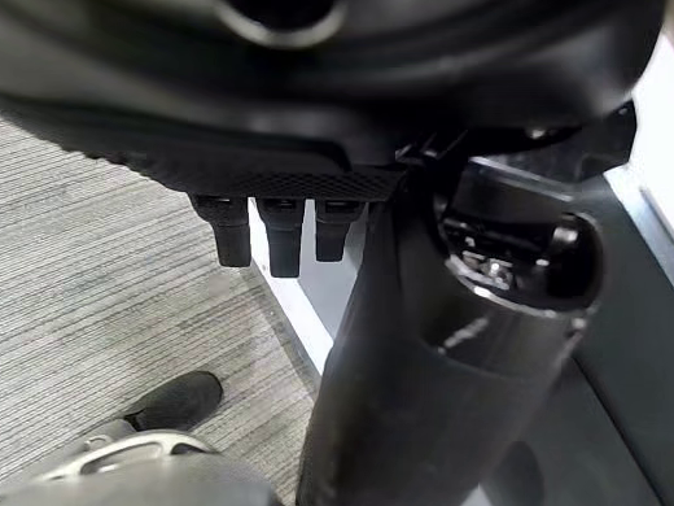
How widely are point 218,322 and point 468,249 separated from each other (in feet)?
1.729

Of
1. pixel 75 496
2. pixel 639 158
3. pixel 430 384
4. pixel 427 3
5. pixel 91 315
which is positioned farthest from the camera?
pixel 91 315

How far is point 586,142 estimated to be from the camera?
0.187 feet

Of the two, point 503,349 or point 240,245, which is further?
point 240,245

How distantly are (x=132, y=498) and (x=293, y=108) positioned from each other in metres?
0.121

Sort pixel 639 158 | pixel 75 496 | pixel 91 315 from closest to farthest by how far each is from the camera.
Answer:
pixel 75 496 → pixel 639 158 → pixel 91 315

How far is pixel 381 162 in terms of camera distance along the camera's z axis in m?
0.063

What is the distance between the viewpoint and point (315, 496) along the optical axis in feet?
0.287

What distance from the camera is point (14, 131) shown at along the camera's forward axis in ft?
1.780

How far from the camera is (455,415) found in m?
0.065

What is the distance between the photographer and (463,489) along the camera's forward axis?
0.079 metres

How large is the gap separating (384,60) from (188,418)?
1.740 feet

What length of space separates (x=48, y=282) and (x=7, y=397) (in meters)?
0.149

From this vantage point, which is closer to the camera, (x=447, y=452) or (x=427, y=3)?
(x=427, y=3)

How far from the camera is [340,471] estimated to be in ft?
0.268

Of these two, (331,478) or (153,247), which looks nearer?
(331,478)

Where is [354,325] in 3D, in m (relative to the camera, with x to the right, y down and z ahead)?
(0.003, 0.013, 0.072)

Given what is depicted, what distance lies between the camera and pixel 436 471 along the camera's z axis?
0.074 meters

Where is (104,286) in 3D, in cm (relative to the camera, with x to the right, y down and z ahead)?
(-31.3, 4.5, 52.1)

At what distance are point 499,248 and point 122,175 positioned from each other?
0.608m

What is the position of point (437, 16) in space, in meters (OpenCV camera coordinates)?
(0.011, -0.025, 0.044)

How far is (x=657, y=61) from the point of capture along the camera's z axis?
135 millimetres

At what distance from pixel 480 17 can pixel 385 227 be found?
32 mm
